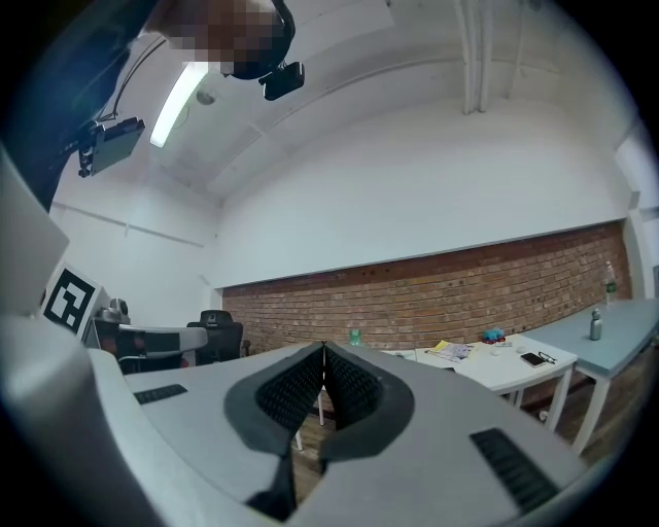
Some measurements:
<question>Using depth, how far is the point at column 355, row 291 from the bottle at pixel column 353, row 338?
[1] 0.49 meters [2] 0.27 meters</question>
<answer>1</answer>
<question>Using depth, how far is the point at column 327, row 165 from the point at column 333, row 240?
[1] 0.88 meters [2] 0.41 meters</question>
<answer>1</answer>
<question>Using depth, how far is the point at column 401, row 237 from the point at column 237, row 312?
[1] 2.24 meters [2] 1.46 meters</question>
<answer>1</answer>
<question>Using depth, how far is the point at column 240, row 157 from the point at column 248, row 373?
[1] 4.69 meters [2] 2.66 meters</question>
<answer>2</answer>
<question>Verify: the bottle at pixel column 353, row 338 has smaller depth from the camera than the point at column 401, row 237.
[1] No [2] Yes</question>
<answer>2</answer>
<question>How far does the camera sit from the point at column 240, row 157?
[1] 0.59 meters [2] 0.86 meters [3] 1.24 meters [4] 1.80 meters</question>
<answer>4</answer>
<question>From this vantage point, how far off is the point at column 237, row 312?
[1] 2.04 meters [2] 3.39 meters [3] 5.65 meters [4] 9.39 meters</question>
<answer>1</answer>
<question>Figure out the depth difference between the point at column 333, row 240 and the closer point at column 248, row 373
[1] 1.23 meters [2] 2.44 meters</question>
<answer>1</answer>
